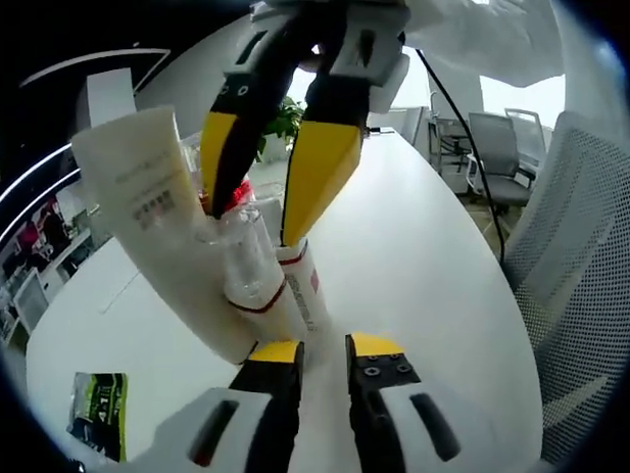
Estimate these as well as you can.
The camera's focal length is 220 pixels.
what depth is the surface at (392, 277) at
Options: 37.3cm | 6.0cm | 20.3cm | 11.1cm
20.3cm
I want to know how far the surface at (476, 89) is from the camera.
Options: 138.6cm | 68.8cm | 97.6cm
138.6cm
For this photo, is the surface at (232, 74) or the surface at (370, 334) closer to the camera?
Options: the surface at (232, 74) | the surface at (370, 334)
the surface at (232, 74)
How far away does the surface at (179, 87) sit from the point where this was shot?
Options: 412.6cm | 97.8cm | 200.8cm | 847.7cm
200.8cm
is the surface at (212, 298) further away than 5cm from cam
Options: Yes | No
Yes
